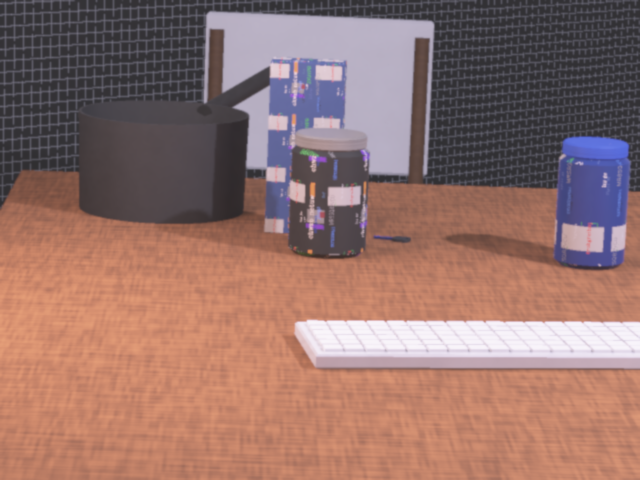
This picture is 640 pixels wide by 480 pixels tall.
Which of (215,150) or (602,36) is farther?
(602,36)

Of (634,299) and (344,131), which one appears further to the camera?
(344,131)

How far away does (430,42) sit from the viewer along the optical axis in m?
4.722

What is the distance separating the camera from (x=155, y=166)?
290.9cm

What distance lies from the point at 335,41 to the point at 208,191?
1825 millimetres

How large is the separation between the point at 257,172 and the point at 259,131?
1.960 m

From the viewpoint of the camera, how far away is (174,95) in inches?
254.87

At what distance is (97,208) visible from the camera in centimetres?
295.0

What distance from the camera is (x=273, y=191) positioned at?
9.473 ft

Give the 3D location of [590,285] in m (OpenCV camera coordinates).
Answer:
(0.284, 0.048, 2.680)

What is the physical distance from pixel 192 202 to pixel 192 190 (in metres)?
0.014

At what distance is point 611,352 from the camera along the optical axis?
2.319 m

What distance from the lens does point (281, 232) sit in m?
2.896

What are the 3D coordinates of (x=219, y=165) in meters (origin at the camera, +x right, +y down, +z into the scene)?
(-0.116, -0.086, 2.937)

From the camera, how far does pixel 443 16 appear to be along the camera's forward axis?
711.6 cm

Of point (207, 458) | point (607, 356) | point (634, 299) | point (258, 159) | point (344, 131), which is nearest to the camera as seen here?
point (207, 458)

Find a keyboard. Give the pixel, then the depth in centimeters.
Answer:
(471, 345), 231.1 centimeters

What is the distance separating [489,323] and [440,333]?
70mm
